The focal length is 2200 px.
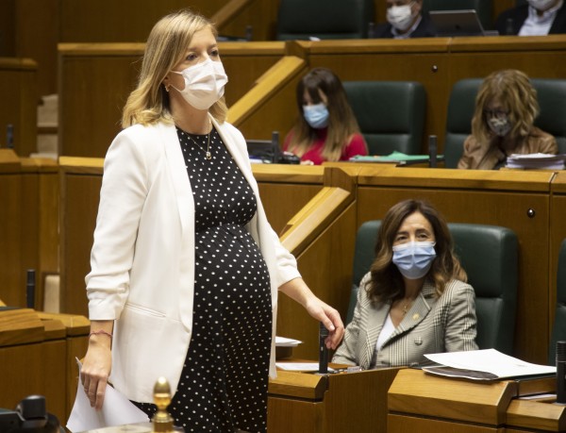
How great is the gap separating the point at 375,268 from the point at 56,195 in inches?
122

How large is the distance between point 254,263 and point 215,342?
145 millimetres

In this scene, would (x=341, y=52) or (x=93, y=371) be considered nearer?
(x=93, y=371)

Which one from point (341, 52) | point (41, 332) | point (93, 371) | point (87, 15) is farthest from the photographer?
point (87, 15)

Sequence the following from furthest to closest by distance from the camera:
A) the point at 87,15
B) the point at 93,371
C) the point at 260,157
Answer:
the point at 87,15 → the point at 260,157 → the point at 93,371

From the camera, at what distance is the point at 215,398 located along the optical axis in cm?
294

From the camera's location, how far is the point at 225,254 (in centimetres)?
296

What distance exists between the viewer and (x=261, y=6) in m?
9.42

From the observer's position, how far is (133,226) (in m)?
2.87

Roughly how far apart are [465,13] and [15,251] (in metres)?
1.67

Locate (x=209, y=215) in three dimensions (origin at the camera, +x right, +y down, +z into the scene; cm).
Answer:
(-10, 0, 295)

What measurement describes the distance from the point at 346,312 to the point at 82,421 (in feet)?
6.77

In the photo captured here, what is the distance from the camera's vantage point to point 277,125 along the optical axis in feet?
23.0

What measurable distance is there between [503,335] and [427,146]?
8.14ft

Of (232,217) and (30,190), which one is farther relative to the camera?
(30,190)

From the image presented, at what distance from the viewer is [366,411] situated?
158 inches

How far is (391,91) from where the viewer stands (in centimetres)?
670

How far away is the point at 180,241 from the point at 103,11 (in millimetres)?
7303

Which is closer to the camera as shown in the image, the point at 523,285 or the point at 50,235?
the point at 523,285

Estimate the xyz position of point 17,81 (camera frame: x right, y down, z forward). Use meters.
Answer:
(-1.12, -0.57, 9.22)

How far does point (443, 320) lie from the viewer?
437 centimetres

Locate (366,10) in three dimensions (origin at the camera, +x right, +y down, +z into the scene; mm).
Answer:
(324, -798, 8523)

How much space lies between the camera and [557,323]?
14.1 ft
